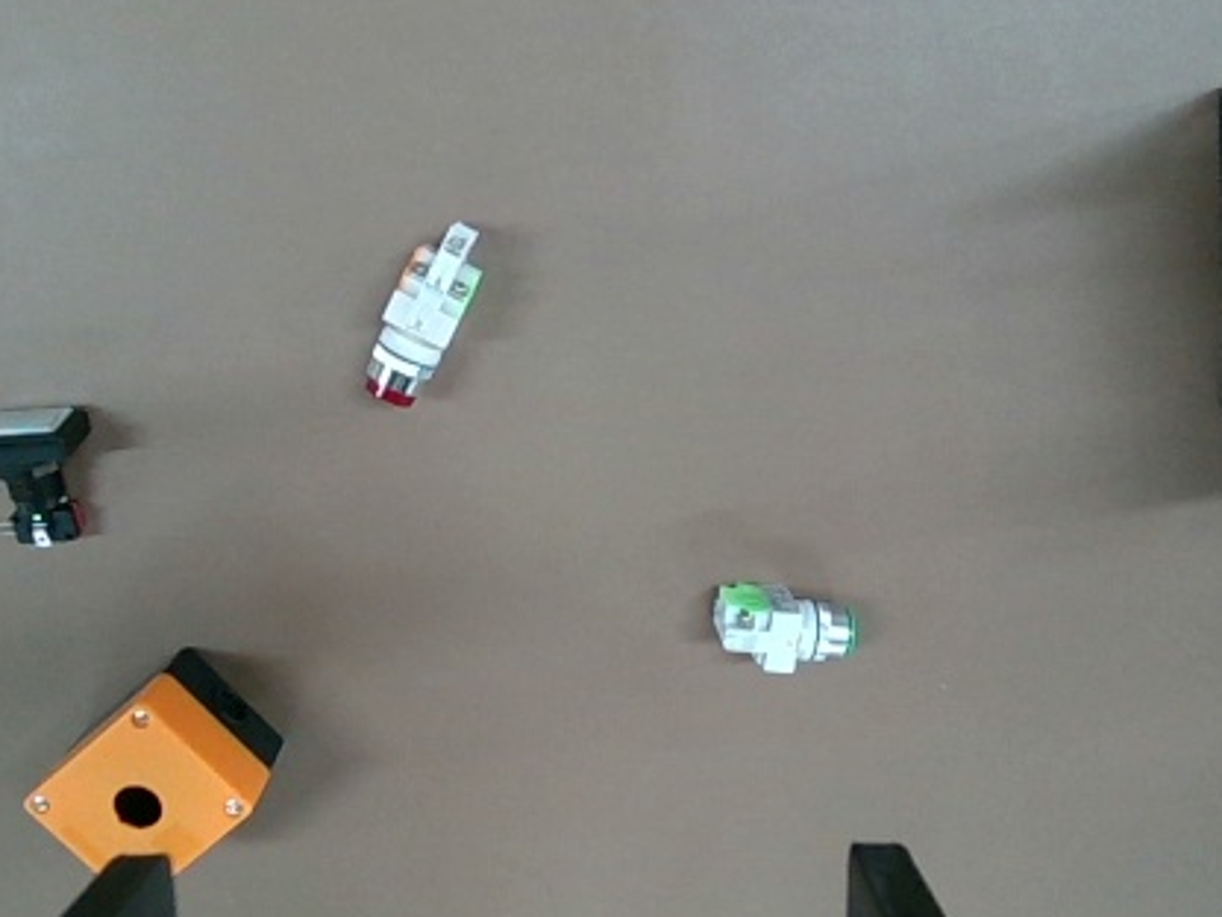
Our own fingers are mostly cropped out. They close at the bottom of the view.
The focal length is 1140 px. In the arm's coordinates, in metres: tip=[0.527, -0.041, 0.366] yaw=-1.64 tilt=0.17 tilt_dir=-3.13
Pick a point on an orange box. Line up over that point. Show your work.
Orange box: pixel (174, 768)
Spot straight below the gripper: (556, 376)
Offset right in the picture ≈ -0.171 m
Offset up in the picture ≈ -0.159 m
Picture right, in the arm's axes = (cos(yaw), sin(yaw)) = (cos(-1.64), sin(-1.64)) = (-0.069, -0.998)
Picture up, in the arm's axes = (-sin(yaw), cos(yaw)) = (0.998, -0.069)
Move = offset right × picture right + offset up × picture up = -0.171 × (-0.069, -0.998) + (-0.159) × (0.998, -0.069) = (-0.147, 0.182) m
Target = tip + move = (0.527, -0.041) + (-0.147, 0.182) = (0.380, 0.141) m
Distance to move = √((-0.147)² + 0.182²) = 0.234 m
Lined up before moving (within 0.02 m)? 0.234 ≥ 0.02, so no
